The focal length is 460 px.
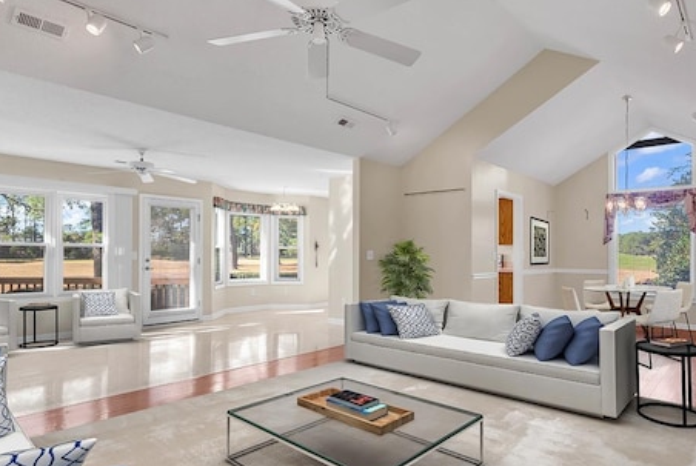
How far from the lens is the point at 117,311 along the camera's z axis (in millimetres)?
7045

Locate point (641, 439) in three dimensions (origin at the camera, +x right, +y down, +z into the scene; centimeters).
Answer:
(200, 141, 292)

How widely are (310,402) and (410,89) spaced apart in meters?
4.08

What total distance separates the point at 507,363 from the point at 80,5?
4.28 metres

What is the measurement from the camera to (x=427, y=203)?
6903 mm

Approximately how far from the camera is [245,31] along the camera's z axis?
417cm

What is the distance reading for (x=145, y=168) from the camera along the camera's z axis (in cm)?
675

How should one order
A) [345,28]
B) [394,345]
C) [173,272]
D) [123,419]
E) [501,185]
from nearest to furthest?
[345,28] < [123,419] < [394,345] < [501,185] < [173,272]

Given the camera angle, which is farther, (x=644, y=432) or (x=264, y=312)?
(x=264, y=312)

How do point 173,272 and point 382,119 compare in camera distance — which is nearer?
point 382,119

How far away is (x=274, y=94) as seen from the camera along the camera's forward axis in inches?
201

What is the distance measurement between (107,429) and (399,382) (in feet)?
7.89

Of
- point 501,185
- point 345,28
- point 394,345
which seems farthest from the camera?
point 501,185

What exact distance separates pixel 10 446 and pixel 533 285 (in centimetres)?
740

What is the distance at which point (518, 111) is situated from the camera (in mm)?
5893

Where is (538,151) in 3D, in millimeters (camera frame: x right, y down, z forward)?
(2953, -1259, 6889)

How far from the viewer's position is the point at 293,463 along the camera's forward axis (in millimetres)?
2774

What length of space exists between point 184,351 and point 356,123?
367 centimetres

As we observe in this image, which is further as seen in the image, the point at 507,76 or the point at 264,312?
the point at 264,312

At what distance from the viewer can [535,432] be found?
3.07 m

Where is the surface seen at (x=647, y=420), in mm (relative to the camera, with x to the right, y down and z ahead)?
(2269, 1422, 3242)

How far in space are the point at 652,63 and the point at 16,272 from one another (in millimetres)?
8363

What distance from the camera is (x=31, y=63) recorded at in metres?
3.99
